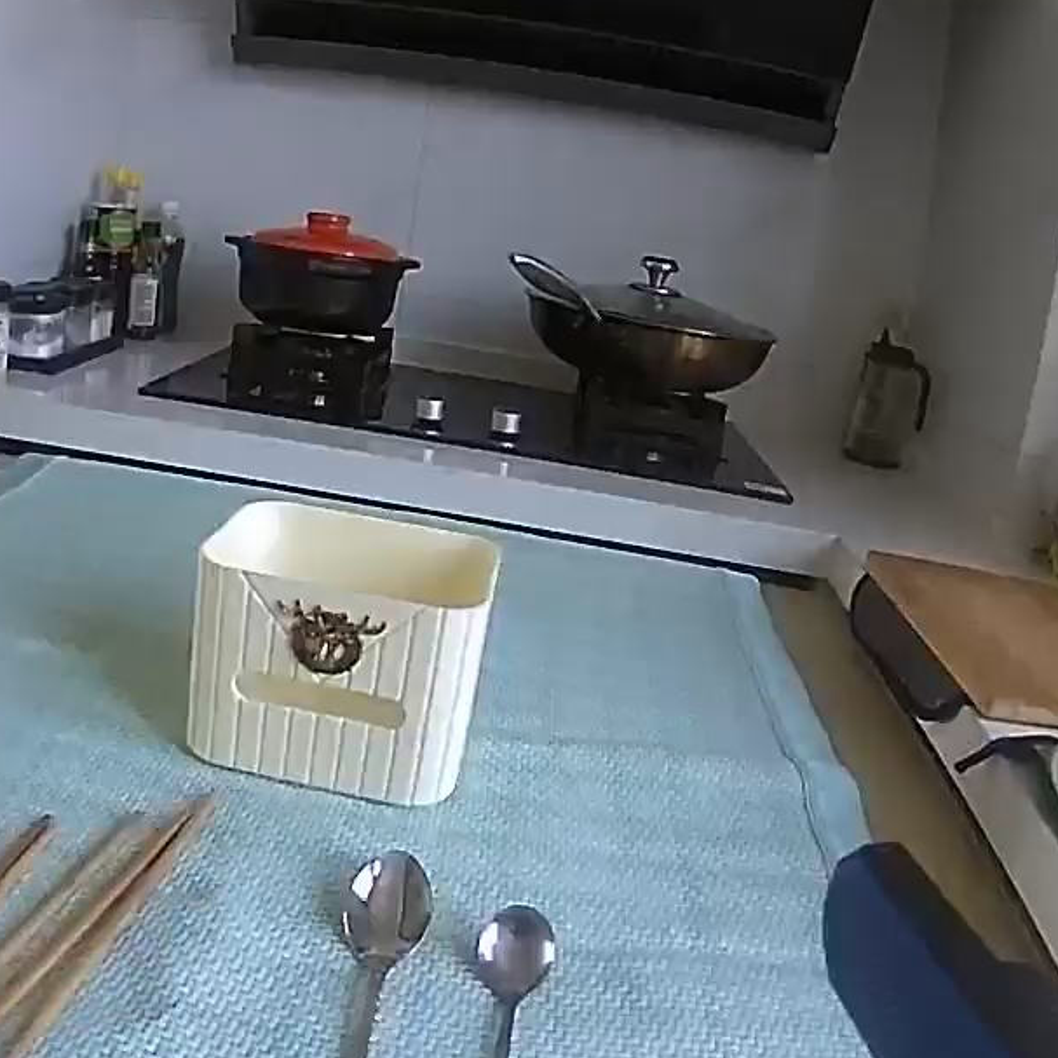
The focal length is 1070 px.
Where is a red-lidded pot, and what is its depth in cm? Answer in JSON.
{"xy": [304, 278], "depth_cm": 128.7}
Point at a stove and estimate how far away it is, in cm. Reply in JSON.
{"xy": [274, 372], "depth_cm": 131.3}
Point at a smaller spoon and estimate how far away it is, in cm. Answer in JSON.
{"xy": [516, 947], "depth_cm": 45.7}
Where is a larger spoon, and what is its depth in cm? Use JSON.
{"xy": [391, 900], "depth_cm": 47.9}
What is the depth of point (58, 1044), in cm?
38.0
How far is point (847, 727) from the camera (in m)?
0.753
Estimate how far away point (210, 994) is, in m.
0.426
